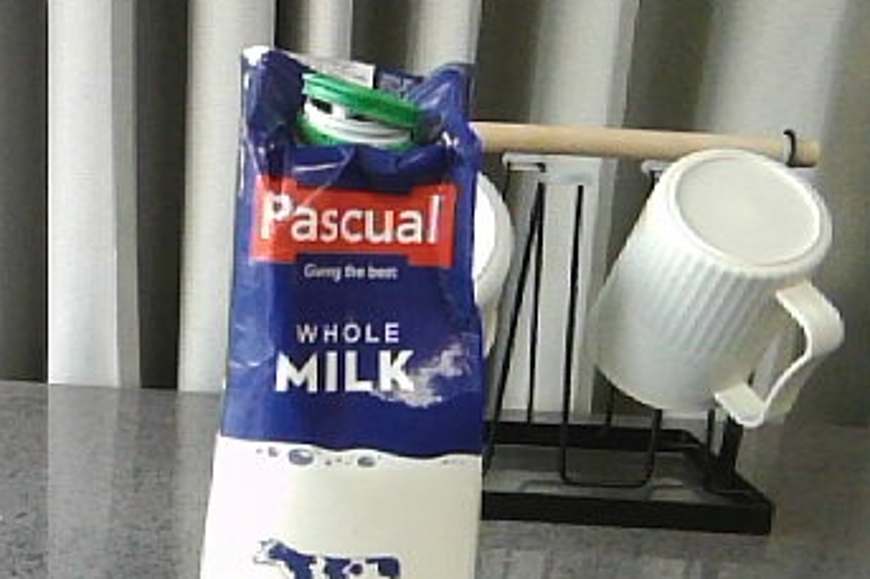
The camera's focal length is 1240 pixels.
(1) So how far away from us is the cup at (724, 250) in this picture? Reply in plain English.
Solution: It's about 20.4 inches away.
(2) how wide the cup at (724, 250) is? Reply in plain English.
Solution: Just about 3.8 inches.
